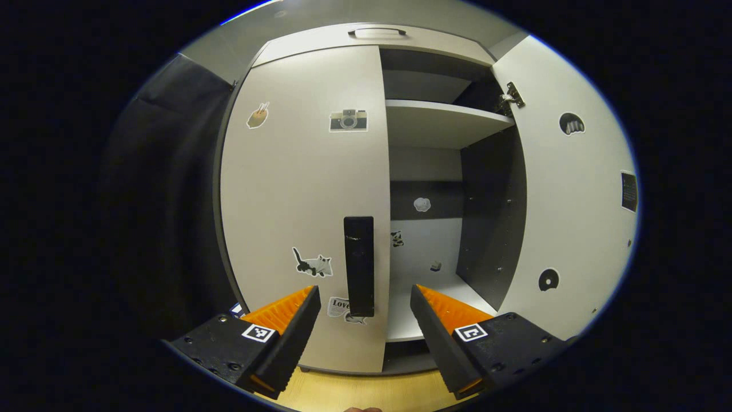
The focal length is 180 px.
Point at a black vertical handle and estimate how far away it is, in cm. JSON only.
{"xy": [359, 266], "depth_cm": 18.2}
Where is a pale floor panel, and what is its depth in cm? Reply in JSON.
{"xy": [400, 324], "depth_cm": 31.5}
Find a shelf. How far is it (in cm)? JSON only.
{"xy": [440, 117], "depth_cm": 26.8}
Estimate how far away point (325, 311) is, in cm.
23.3
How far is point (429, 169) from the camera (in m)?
0.516
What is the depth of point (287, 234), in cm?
22.0
